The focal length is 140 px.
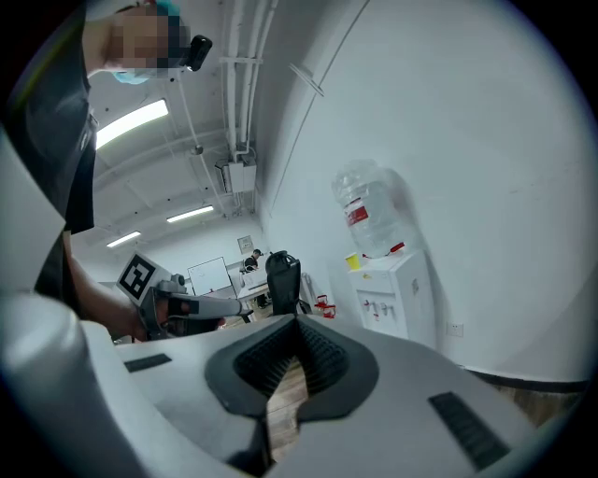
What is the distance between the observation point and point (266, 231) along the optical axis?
4.10 metres

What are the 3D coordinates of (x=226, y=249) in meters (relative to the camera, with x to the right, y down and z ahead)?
(-2.299, 0.218, 4.179)

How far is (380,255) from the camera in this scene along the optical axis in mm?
608

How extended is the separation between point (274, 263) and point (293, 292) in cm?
34.1

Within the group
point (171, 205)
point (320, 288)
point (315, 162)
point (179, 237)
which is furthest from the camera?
point (179, 237)

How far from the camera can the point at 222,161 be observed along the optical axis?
2140 millimetres

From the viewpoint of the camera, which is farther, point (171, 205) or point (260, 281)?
point (171, 205)

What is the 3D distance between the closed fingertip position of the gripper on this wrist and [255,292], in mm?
1939

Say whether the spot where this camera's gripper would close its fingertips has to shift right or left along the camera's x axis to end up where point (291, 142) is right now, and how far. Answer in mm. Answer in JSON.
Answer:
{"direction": "left", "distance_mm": 85}

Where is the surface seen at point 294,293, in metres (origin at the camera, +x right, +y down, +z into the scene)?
(-0.041, 0.467, 1.253)

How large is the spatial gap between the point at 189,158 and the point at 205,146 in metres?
0.51

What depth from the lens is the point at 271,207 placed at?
2919 mm

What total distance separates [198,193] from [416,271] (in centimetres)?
430.1

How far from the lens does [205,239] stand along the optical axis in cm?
402.0

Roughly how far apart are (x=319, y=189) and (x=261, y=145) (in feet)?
6.58

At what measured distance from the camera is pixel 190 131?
162.7 cm

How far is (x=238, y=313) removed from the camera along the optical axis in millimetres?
183

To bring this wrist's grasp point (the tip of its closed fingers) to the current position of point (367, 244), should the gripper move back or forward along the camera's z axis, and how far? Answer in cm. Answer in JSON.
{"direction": "forward", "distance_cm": 53.4}

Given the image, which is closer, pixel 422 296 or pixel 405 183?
pixel 422 296

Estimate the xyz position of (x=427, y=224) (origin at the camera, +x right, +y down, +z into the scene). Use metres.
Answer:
(0.595, -0.085, 0.520)

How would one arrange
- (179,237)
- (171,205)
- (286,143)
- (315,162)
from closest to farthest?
1. (315,162)
2. (286,143)
3. (171,205)
4. (179,237)

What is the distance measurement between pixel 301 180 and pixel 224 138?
1876 mm

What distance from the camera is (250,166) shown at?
7.618ft

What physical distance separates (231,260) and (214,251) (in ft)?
1.99

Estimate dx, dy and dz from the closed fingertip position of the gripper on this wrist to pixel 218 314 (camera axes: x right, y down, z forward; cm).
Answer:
(-10.5, 4.6, 6.2)

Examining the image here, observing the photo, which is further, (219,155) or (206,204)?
(206,204)

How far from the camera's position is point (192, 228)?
396.0cm
